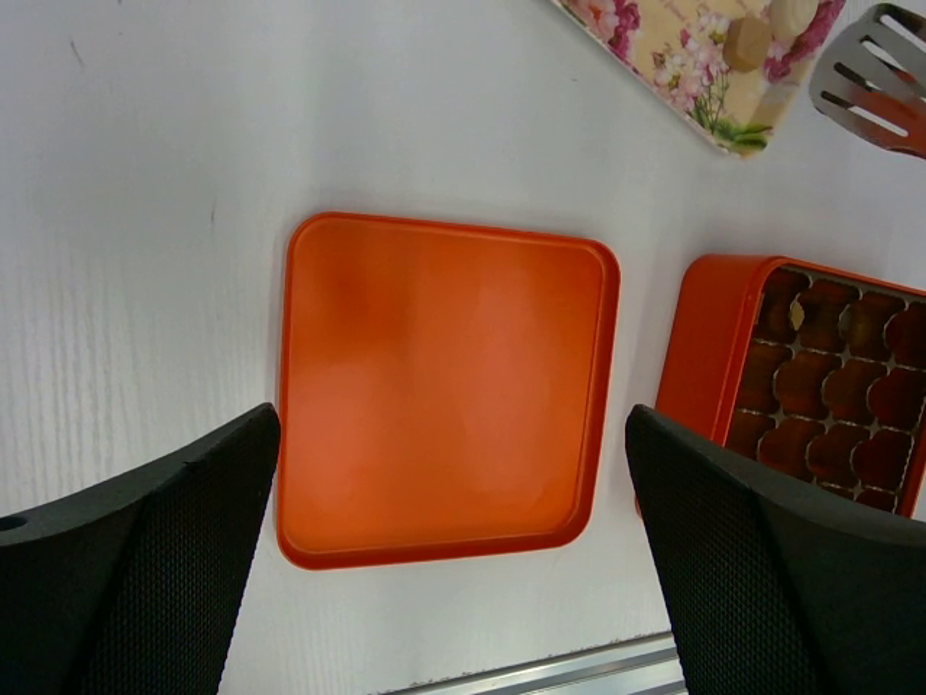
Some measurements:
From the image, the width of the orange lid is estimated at 19cm.
